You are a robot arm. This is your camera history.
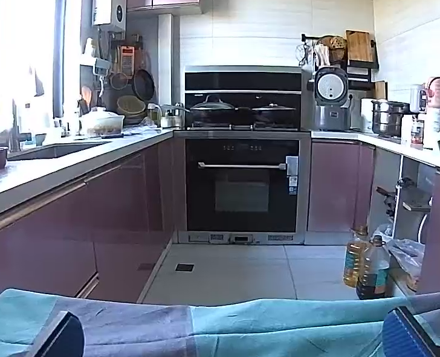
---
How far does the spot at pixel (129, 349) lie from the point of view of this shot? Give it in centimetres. 31cm.
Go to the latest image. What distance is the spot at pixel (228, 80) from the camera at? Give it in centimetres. 264cm.
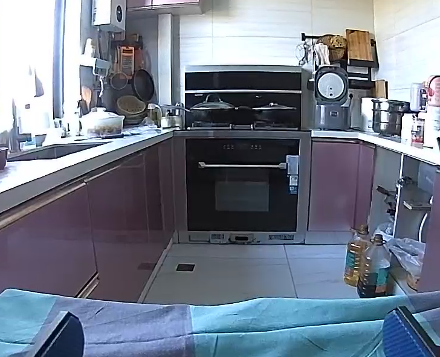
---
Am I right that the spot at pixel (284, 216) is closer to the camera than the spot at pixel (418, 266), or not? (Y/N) N.
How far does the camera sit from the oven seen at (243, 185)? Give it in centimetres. 238cm.
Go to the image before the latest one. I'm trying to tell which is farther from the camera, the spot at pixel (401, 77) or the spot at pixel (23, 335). The spot at pixel (401, 77).
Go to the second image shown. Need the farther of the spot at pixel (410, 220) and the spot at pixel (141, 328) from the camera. The spot at pixel (410, 220).
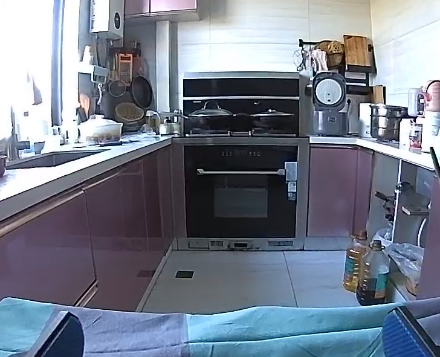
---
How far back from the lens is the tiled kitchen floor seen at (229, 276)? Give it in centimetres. 207cm.
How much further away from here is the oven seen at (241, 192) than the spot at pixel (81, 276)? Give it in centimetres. 139cm.
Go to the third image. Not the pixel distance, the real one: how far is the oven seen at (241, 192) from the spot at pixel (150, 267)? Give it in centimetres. 80cm.
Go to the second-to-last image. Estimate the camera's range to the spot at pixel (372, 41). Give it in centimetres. 259cm.
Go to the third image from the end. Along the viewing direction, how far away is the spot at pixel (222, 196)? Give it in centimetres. 241cm.
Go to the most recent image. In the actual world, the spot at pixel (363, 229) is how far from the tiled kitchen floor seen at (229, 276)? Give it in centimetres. 92cm.
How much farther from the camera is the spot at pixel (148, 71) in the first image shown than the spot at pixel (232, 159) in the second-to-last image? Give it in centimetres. 38cm.
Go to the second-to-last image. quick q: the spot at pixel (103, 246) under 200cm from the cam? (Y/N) Y.
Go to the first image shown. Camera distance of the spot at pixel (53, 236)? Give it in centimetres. 84cm.
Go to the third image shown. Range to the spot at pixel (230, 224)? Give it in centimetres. 243cm.
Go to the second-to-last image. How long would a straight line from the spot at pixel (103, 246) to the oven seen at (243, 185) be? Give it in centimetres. 132cm.
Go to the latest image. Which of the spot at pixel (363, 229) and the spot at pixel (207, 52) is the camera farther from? The spot at pixel (207, 52).
